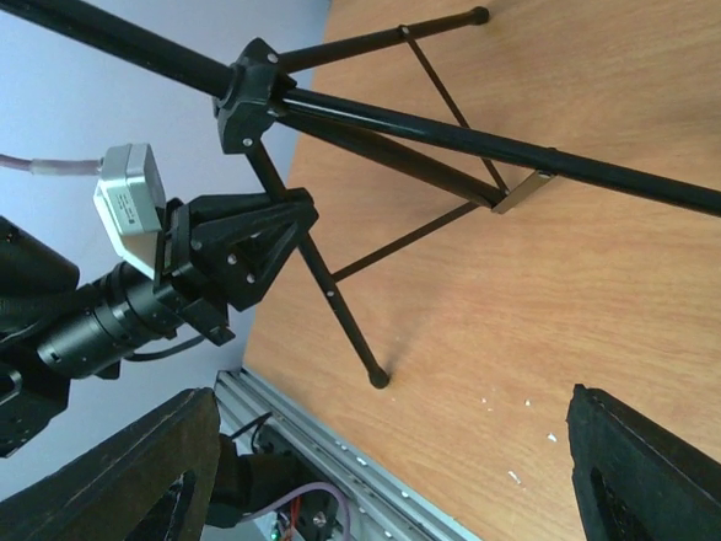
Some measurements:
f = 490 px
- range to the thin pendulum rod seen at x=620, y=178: 23.8 cm
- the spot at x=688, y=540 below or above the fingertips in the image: below
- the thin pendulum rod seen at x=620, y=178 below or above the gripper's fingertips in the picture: above
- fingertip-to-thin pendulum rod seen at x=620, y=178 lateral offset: right 11.3 cm
